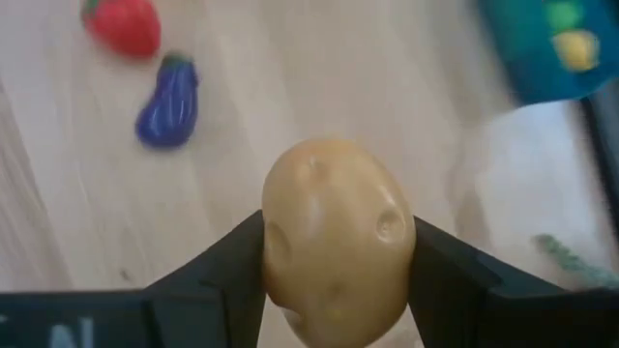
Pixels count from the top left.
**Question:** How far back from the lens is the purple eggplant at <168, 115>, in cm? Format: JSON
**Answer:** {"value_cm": 20.6}

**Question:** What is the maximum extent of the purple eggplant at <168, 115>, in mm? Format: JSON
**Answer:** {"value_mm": 65}

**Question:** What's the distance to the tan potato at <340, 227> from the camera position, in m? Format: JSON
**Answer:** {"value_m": 0.074}

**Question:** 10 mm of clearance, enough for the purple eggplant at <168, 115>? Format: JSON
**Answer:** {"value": false}

